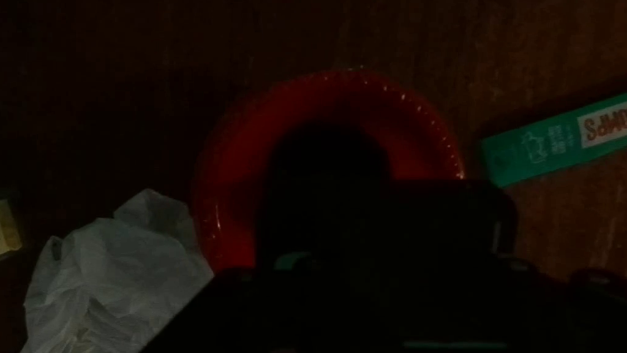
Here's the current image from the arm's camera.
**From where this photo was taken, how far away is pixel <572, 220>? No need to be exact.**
0.30 m

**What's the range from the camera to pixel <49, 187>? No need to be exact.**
0.29 m

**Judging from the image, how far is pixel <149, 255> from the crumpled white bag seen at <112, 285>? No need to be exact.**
0.03 m

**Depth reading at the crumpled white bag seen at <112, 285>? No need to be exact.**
0.28 m

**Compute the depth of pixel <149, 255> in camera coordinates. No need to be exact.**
0.28 m

